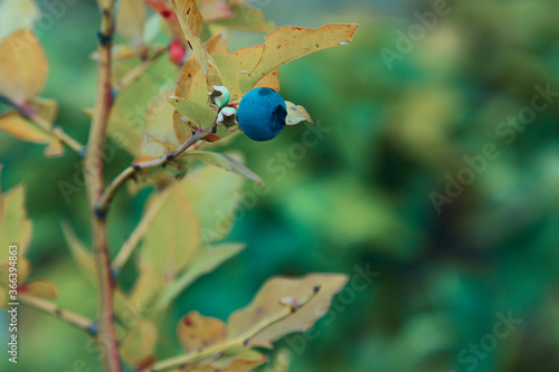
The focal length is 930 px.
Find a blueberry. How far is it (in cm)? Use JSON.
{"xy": [262, 114], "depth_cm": 15.7}
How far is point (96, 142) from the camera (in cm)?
21.0
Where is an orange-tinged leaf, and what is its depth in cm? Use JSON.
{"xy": [294, 48], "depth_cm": 16.0}
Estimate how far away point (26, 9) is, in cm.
23.5
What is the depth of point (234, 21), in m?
0.220
